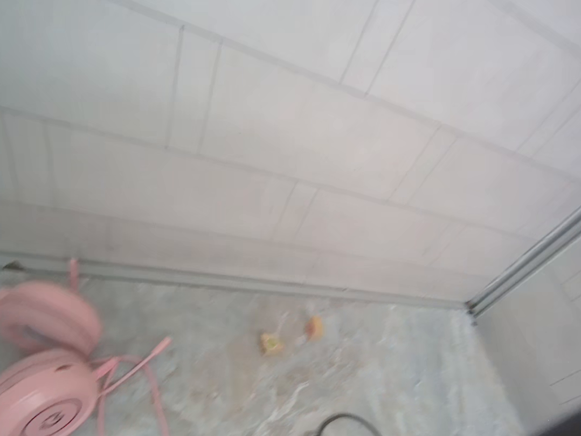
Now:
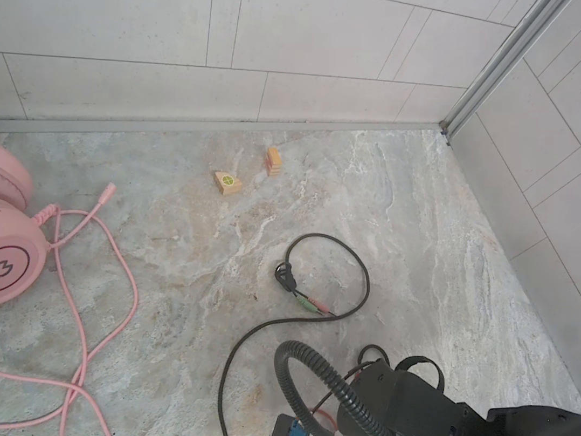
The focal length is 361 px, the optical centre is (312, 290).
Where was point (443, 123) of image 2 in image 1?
[469, 304]
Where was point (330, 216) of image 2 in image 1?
[361, 387]
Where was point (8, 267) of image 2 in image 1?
[58, 418]
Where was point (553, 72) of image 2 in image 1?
[575, 284]
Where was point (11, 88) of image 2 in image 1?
[105, 241]
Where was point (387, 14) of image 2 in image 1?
[429, 222]
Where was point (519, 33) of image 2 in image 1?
[542, 246]
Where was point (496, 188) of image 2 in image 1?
[521, 374]
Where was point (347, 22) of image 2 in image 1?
[396, 224]
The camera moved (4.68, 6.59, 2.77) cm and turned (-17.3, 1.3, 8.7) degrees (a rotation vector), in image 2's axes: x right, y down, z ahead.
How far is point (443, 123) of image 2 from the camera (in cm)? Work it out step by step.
In image 1: (469, 304)
Lens distortion: small, but non-square pixels can throw off triangulation
Depth by eye: about 83.5 cm
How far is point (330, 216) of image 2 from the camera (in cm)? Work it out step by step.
In image 1: (361, 387)
Lens distortion: small, but non-square pixels can throw off triangulation
Depth by eye: about 59.1 cm
